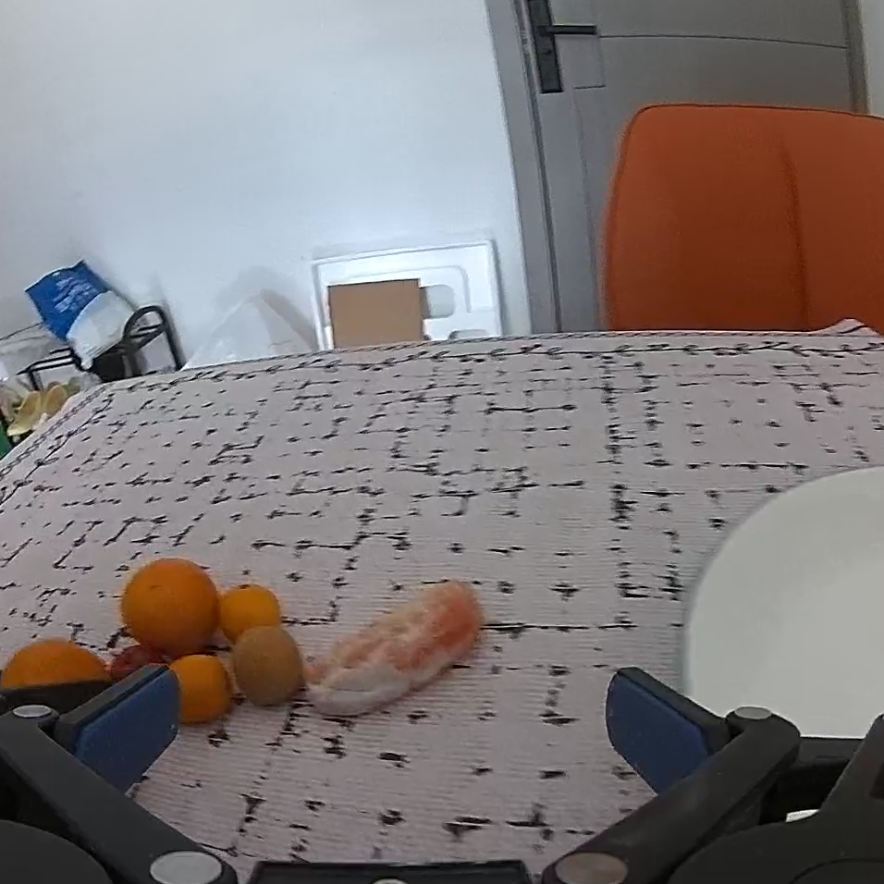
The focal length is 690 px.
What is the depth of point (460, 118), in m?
1.420
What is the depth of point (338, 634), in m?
0.254
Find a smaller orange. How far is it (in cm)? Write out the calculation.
Pixel: (250, 607)
Edges: (220, 620), (276, 598)
Span in pixels = sqrt((276 - 220)^2 + (620 - 598)^2) = 60 px
True span ≈ 2.3 cm
Distance from the camera = focal length * true span / span in pixels = 690 * 2.3 / 60 = 26.4 cm
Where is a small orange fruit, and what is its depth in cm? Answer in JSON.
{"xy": [167, 603], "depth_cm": 24.2}
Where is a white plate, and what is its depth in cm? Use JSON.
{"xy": [841, 607], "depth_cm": 19.8}
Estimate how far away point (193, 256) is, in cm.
176.2
